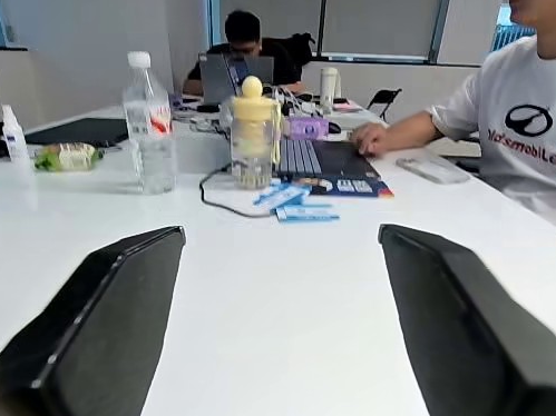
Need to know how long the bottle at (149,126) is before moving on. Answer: 9.1 in
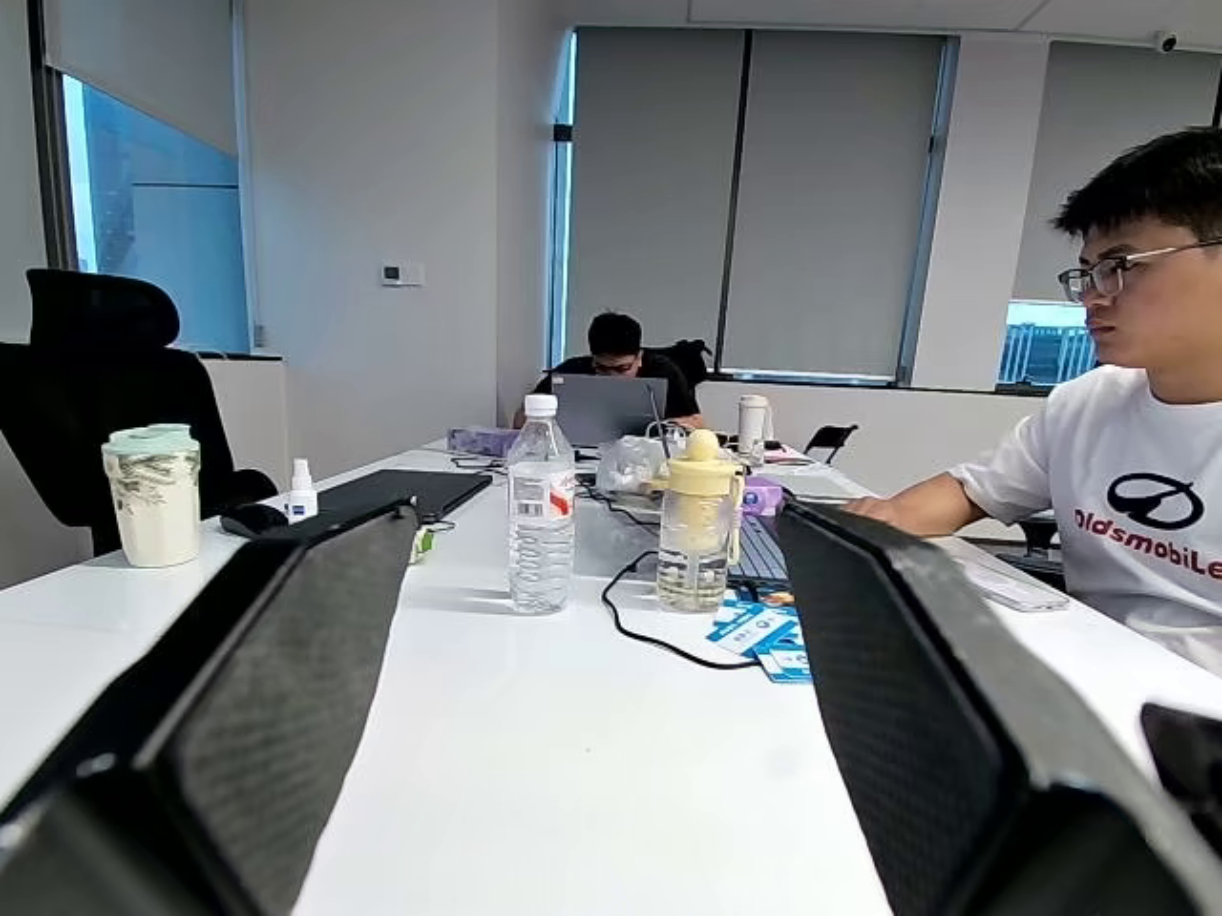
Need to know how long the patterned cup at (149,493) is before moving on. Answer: 6.6 in
